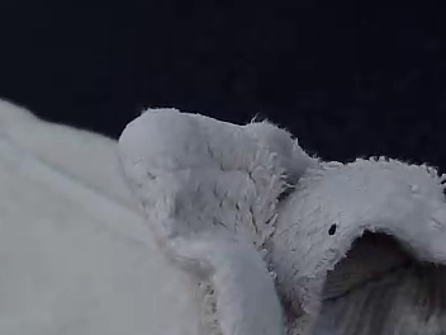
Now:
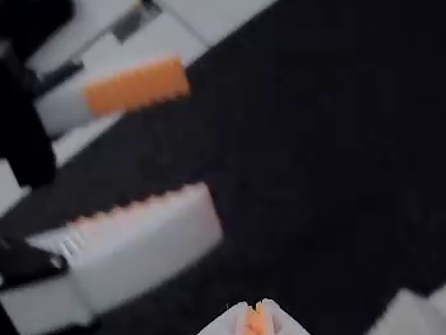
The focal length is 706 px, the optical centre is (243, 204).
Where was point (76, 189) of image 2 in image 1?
out of view
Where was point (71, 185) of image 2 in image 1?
out of view
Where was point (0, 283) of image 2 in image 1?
out of view
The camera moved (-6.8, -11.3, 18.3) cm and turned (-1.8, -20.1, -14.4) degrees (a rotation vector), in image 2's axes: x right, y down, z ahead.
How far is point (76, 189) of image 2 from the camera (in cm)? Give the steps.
Match in image 1: out of view, so can't triangulate
Depth ~ 40.8 cm
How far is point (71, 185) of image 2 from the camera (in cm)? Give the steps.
Match in image 1: out of view, so can't triangulate
Depth ~ 41.5 cm
